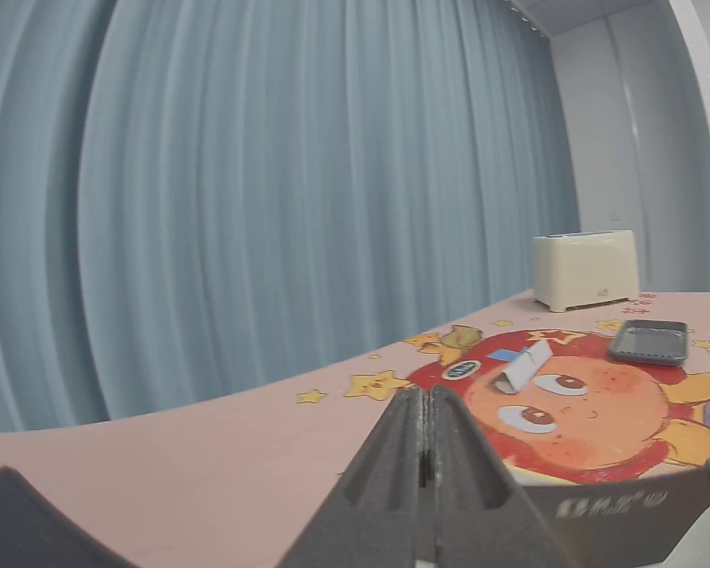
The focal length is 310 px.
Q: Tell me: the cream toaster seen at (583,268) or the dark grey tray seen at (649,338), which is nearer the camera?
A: the dark grey tray
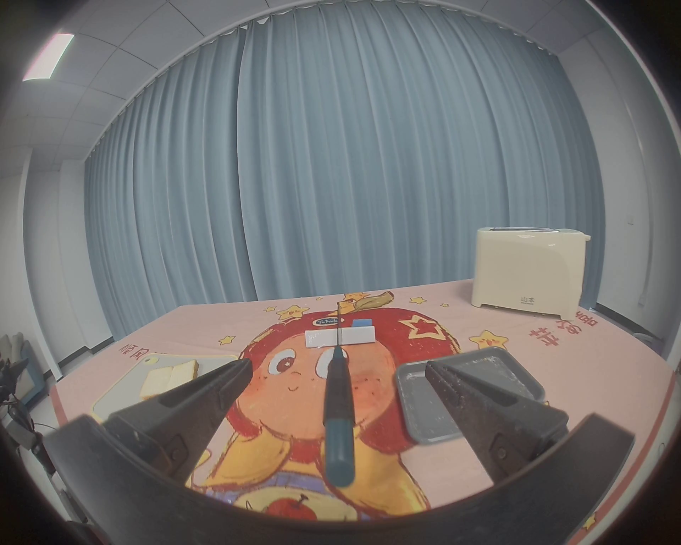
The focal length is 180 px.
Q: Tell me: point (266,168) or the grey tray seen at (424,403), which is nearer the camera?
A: the grey tray seen at (424,403)
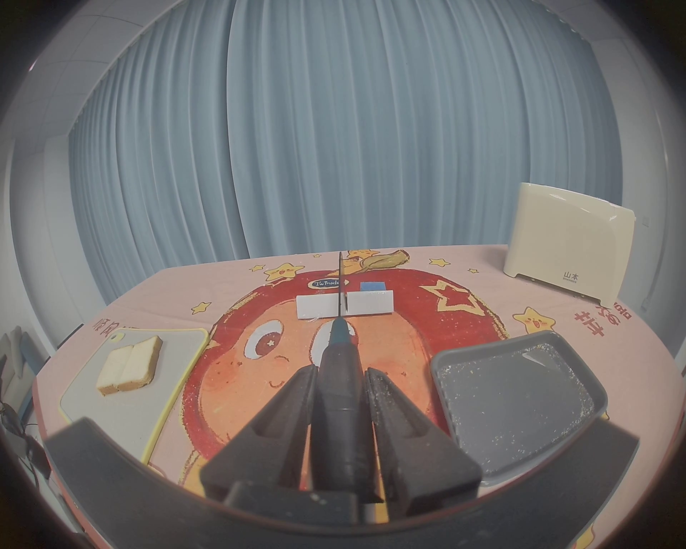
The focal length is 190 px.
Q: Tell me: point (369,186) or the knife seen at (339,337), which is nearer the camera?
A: the knife seen at (339,337)
